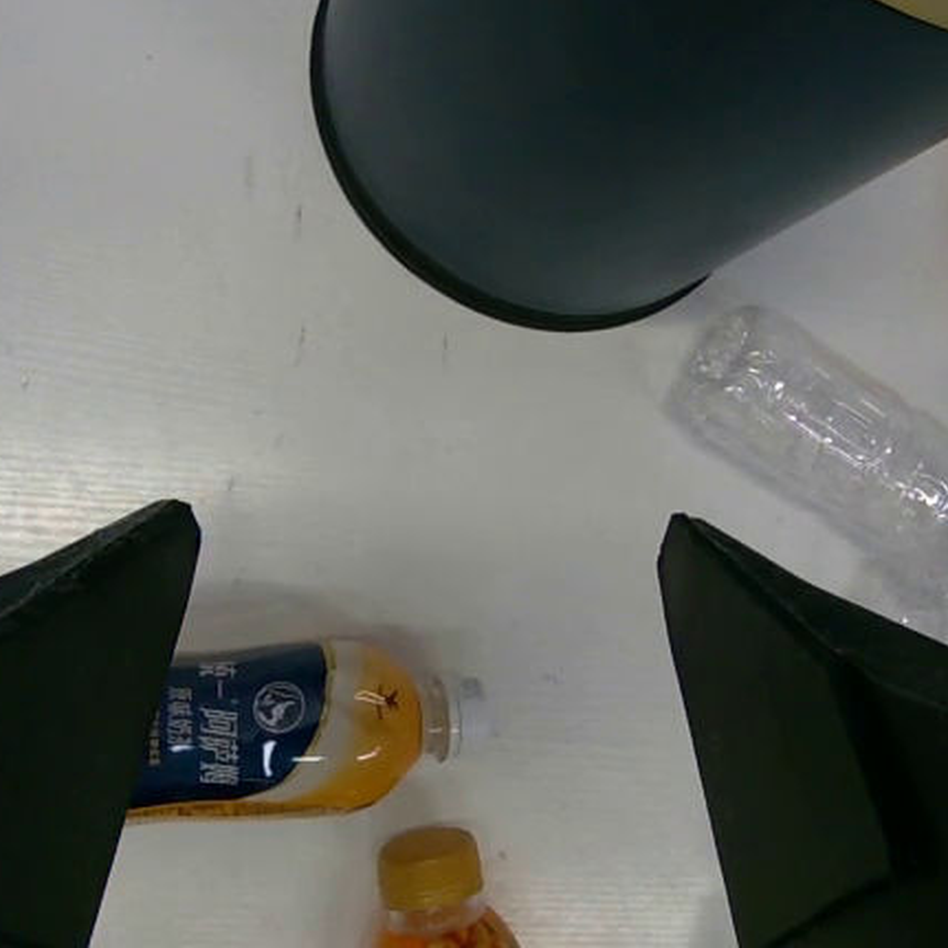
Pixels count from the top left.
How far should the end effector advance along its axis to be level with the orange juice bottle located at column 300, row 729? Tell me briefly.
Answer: 2.5 centimetres.
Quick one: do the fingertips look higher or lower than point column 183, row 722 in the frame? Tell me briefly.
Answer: In the frame, the fingertips appear higher than point column 183, row 722.
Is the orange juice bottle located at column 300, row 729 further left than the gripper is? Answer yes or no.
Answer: yes
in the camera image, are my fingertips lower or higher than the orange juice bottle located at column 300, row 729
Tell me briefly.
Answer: In the camera image, the fingertips appear higher than the orange juice bottle located at column 300, row 729.
